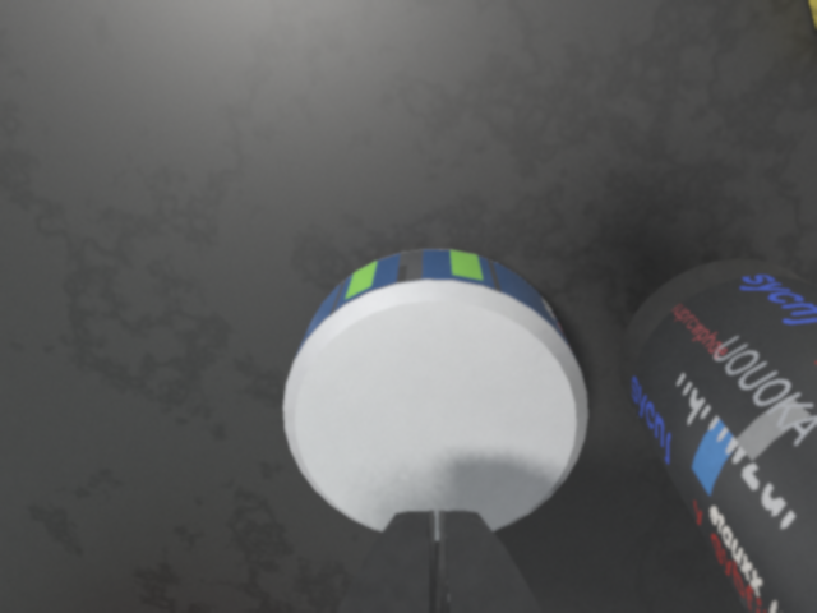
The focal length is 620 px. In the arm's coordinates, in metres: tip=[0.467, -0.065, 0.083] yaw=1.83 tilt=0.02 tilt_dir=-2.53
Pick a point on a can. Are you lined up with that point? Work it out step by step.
Can: at (435, 392)
Spot straight below the gripper: (435, 414)
Error right in the image: about 0.001 m
Error up in the image: about 0.007 m
Image right, in the arm's axes = (cos(yaw), sin(yaw)) = (cos(1.83), sin(1.83)) = (-0.256, 0.967)
Image up, in the arm's axes = (-sin(yaw), cos(yaw)) = (-0.967, -0.256)
Move = error right * image right + error up * image up = 0.001 * (-0.256, 0.967) + 0.007 * (-0.967, -0.256) = (-0.007, -0.001) m
Goal = tip + move = (0.467, -0.065) + (-0.007, -0.001) = (0.460, -0.066) m
Length of the move = sqrt((-0.007)^2 + (-0.001)^2) = 0.007 m
Lined up (within 0.02 m)? 0.007 < 0.02, so yes
